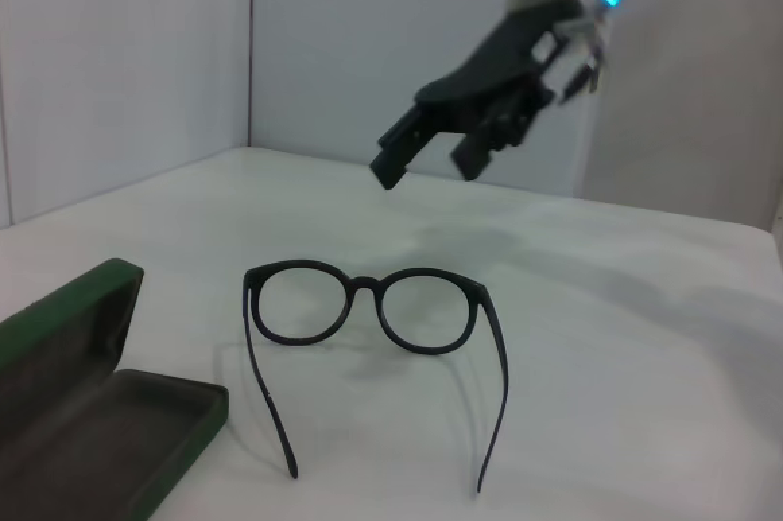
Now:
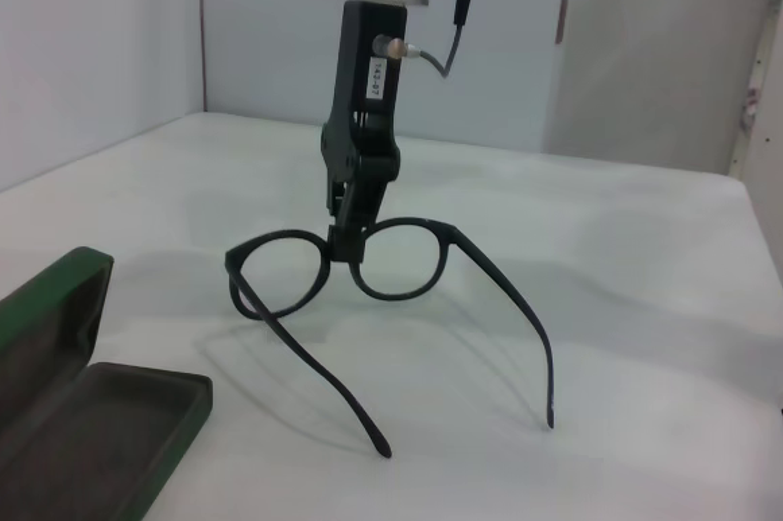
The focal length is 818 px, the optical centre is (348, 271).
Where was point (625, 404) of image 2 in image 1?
[629, 438]
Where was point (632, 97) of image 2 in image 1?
[676, 150]
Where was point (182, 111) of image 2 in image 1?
[227, 144]
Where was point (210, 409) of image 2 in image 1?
[226, 418]
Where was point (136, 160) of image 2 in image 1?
[179, 189]
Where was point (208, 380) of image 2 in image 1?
[225, 390]
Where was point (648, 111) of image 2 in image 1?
[692, 164]
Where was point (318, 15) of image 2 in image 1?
[360, 58]
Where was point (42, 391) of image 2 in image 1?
[70, 390]
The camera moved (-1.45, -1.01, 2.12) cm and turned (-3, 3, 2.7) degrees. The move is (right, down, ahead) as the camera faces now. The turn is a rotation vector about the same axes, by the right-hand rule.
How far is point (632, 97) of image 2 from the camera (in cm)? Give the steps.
Same point in image 1: (676, 150)
Lens distortion: small
Corrected for the turn = (676, 150) rotated by (3, -3, -2.7) degrees = (623, 94)
Shift in x = 623 - 632 = -9 px, too small to triangulate
Depth by eye ≈ 177.6 cm
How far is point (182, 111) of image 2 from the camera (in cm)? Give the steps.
Same point in image 1: (227, 144)
Lens distortion: small
Corrected for the turn = (227, 144) rotated by (3, -3, -2.7) degrees = (174, 105)
Shift in x = 174 - 182 = -8 px, too small to triangulate
Depth by eye ≈ 93.0 cm
